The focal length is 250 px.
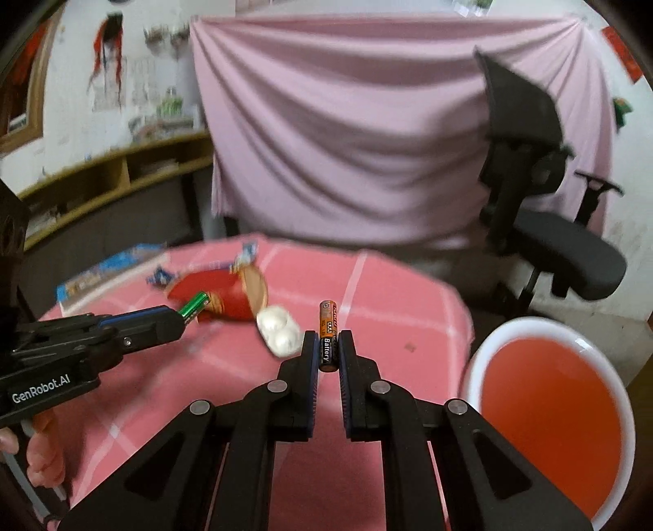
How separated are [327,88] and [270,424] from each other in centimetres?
99.0

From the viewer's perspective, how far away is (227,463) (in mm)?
43

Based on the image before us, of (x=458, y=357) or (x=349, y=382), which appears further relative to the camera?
(x=458, y=357)

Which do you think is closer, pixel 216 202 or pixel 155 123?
pixel 155 123

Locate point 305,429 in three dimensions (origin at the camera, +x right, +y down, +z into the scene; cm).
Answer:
(-0.5, 4.5, 6.2)

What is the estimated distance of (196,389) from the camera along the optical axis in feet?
0.480

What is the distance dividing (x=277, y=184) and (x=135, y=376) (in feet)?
3.071

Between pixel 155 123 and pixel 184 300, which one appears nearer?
pixel 184 300

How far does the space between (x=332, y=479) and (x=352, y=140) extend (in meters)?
0.921

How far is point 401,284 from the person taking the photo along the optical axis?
10.28 inches

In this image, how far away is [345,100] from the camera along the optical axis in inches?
29.30

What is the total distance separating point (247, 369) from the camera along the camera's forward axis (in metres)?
0.169

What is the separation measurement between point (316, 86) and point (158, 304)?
2.969 ft

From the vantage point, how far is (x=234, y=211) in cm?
108.5

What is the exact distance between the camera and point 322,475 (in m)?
0.104

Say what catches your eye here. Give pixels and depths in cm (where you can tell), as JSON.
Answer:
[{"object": "white plastic blister tray", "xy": [279, 333], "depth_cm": 18.9}, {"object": "black office chair", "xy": [547, 229]}, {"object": "pink curtain", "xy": [347, 143], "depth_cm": 81.8}, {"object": "green battery", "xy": [195, 304], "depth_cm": 14.0}, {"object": "red liner", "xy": [547, 404]}]

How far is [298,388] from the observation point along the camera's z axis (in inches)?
3.03

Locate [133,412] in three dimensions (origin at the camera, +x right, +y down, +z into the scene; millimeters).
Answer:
(-132, 97, 115)
